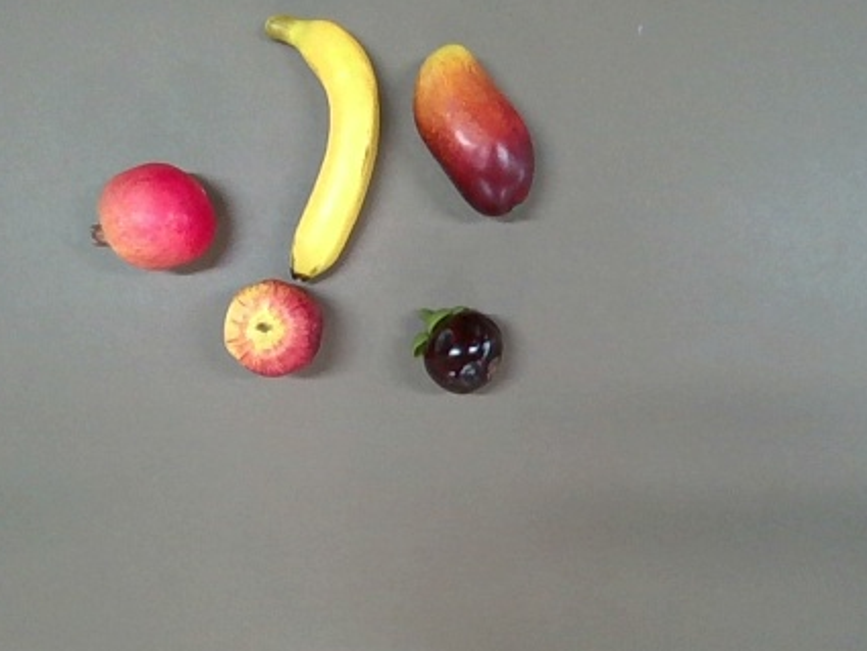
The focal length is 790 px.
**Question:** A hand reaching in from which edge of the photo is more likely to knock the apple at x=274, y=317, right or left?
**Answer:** left

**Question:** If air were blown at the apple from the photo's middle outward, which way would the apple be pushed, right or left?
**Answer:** left

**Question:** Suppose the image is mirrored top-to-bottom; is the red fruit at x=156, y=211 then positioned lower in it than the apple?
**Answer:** yes

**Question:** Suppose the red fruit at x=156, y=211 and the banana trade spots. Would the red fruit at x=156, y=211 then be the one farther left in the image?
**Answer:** no

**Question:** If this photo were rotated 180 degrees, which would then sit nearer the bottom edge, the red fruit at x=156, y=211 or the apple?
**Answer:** the red fruit

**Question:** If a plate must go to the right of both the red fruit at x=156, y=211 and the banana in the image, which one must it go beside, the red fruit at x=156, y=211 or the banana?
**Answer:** the banana

